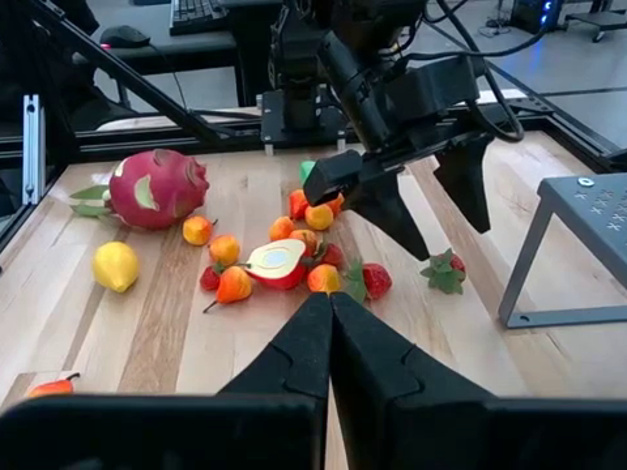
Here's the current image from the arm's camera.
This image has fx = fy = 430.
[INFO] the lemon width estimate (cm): 4
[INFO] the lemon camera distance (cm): 40
